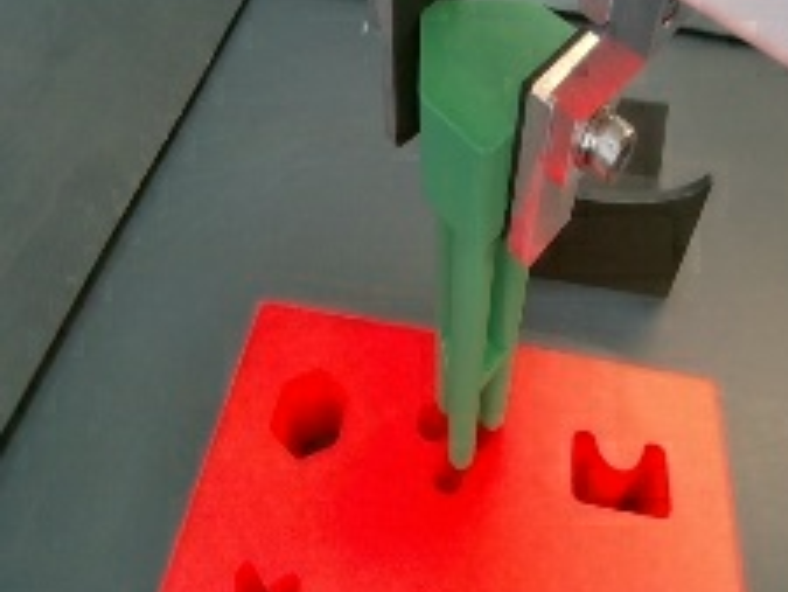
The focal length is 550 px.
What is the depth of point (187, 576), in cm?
21.7
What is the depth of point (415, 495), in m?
0.234
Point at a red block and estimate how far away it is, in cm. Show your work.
Pixel: (586, 555)
Opposite edges: (190, 513), (730, 513)
Span in pixels = 730 - 190 = 540 px
True span ≈ 22.8 cm
Depth = focal length · true span / span in pixels = 550 · 22.8 / 540 = 23.2 cm
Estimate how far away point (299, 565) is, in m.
0.220
